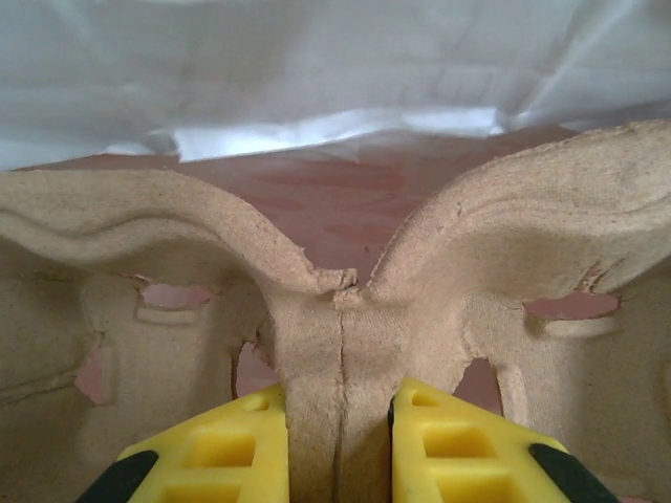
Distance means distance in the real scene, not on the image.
* **distance the point at <27, 321> to the point at <575, 368>:** 15 centimeters
* **pulp carrier position in the image:** <503, 241>
